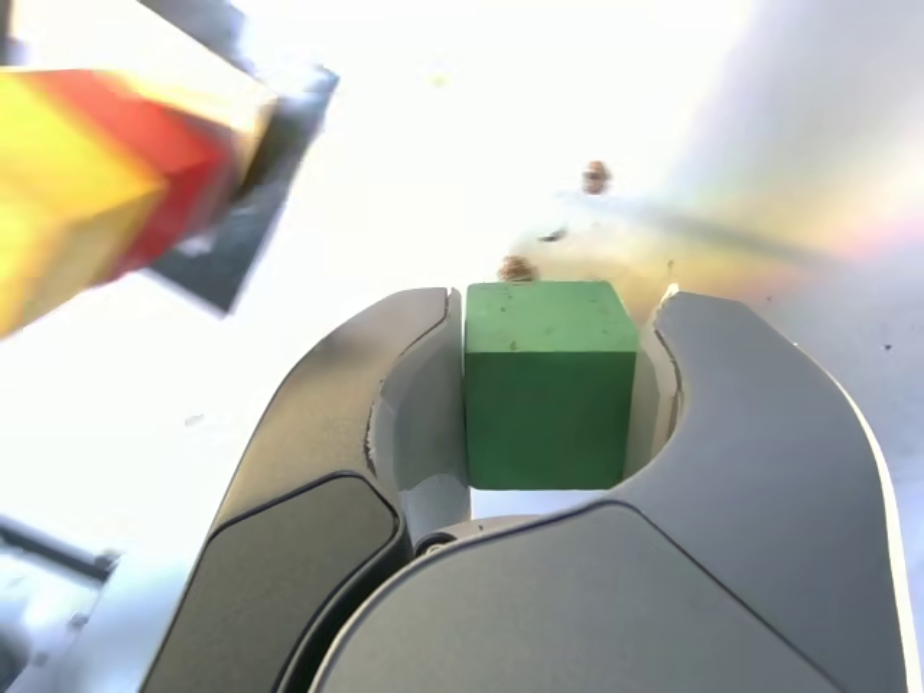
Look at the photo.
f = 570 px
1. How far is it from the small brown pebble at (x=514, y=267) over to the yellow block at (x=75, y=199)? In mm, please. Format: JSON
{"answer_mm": 124}
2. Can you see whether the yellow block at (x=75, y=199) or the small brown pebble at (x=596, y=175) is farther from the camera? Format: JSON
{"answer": "small brown pebble"}
